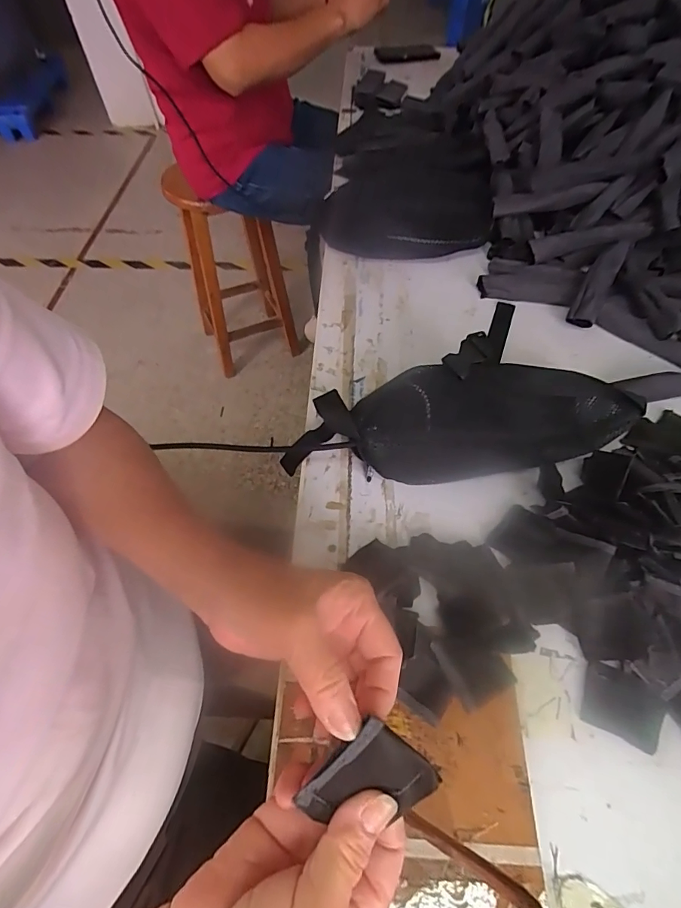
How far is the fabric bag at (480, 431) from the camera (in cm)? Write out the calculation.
Edge pixels: (356, 450), (645, 406)
Actual size ~ 29.0 cm
Size in the image = sqrt((645 - 356)**2 + (450 - 406)**2) = 292 px
Focal length ~ 440 px
Depth = focal length * actual size / size in the image = 440 * 29.0 / 292 = 43.7 cm
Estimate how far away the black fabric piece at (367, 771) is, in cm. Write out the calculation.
Edge pixels: (390, 728), (311, 819)
Actual size ~ 5.5 cm
Size in the image = sqrt((390 - 311)**2 + (819 - 728)**2) = 121 px
Depth = focal length * actual size / size in the image = 440 * 5.5 / 121 = 20.0 cm
